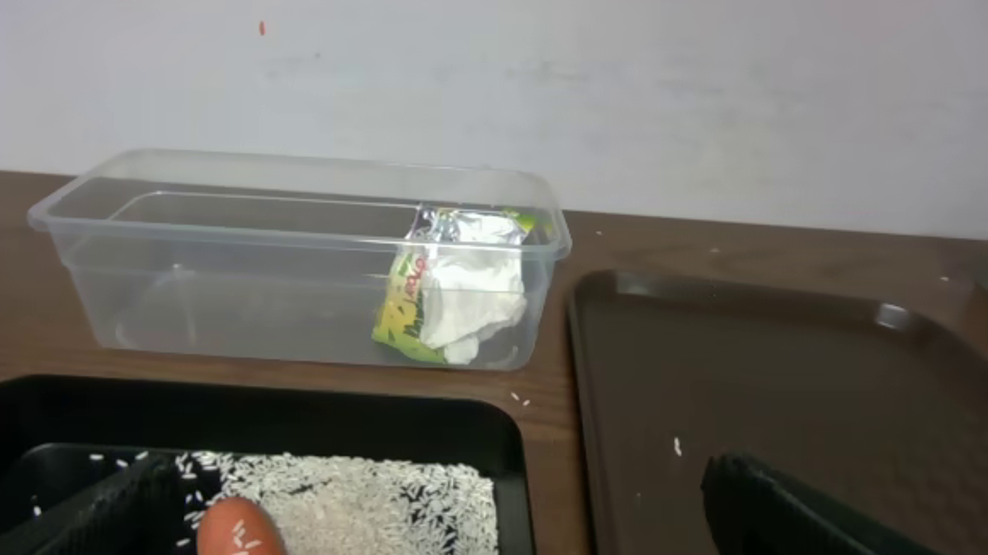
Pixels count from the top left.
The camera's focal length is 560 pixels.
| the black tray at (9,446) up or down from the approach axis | down |
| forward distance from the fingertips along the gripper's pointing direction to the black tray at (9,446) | 14 centimeters |
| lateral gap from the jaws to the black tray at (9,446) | left: 22 centimeters |
